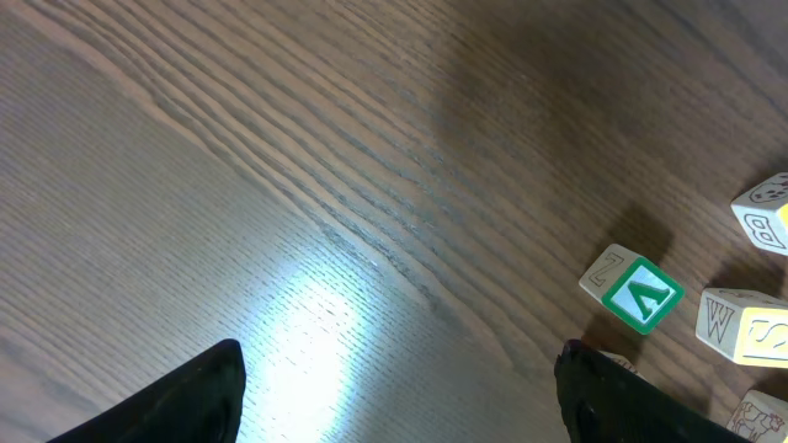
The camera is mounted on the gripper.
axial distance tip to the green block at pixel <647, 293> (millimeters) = 89
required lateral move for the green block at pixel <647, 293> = right
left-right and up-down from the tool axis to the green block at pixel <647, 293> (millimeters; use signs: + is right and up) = 123, -45
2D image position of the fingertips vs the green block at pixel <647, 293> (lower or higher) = lower
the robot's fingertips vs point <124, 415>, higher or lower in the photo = higher
